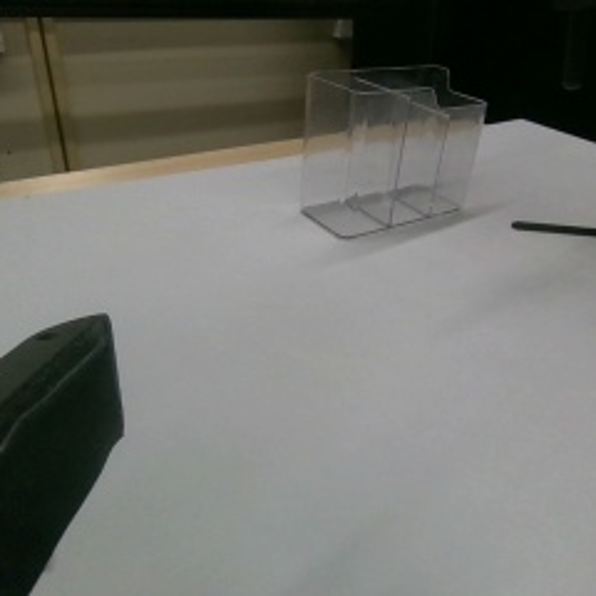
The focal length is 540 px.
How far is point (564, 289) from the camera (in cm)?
34.3
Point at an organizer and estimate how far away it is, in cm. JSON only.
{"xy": [391, 125], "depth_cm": 34.7}
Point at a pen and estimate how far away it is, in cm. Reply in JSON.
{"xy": [530, 227], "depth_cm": 41.3}
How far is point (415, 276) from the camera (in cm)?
34.0
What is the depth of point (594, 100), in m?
1.081
